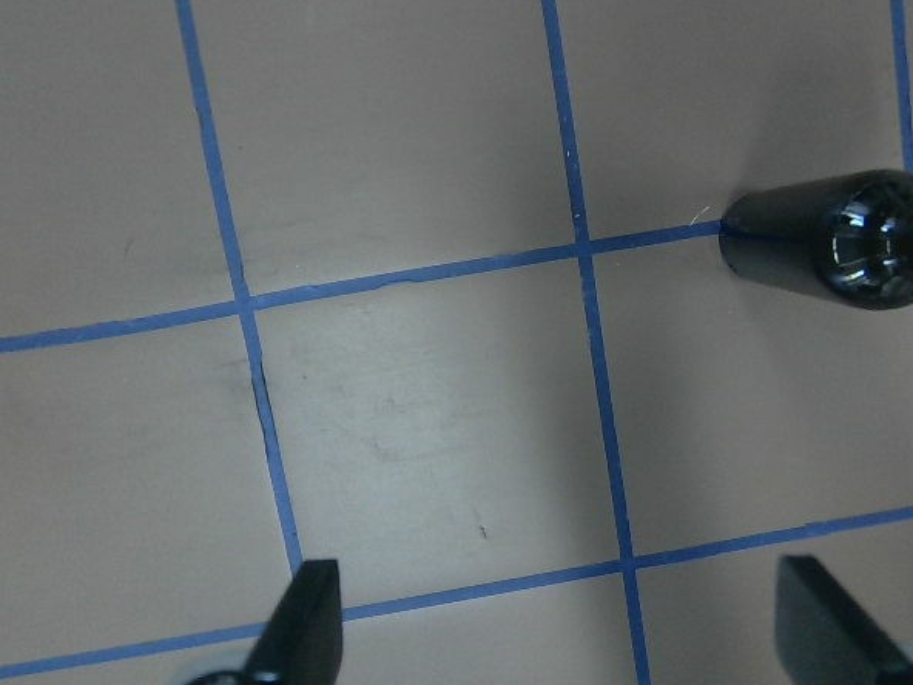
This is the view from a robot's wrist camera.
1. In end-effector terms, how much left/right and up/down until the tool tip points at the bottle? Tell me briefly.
Correction is 0.168 meters to the right and 0.076 meters up.
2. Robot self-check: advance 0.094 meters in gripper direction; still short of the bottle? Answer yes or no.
yes
